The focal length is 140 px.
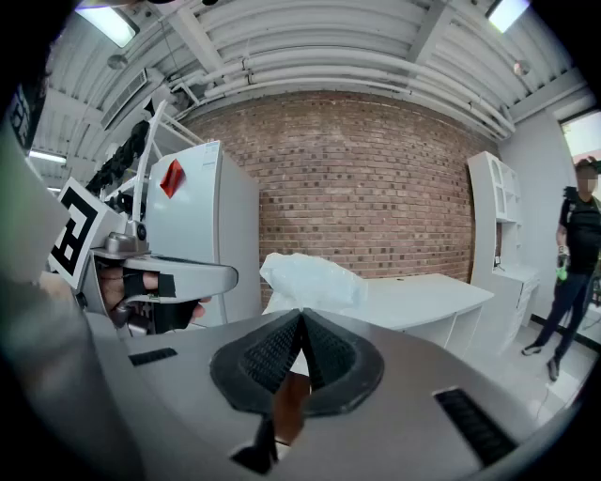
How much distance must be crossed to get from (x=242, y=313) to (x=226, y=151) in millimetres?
1411

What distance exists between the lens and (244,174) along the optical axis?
0.81m

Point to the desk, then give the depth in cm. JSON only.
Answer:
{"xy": [423, 292], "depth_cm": 73.3}

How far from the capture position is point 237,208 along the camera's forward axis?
74.7 centimetres

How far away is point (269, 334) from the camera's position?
0.07 m

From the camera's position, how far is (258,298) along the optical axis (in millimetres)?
1058

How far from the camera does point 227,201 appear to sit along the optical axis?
0.65 meters

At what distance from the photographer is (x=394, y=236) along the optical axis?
1061mm

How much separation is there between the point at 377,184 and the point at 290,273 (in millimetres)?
1226

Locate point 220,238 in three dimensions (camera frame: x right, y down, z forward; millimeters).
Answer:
(-372, -6, 593)

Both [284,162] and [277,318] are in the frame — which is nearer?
[277,318]

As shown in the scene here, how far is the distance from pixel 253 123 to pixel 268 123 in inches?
6.38

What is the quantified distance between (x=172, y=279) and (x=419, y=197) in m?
1.54

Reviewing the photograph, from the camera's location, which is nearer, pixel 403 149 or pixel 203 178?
pixel 203 178

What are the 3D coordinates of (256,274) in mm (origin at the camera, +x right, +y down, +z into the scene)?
(-344, 269, 1036)

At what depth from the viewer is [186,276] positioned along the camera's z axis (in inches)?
4.09

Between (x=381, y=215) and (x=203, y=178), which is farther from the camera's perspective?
(x=381, y=215)

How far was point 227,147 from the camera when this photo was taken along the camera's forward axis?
3.785ft
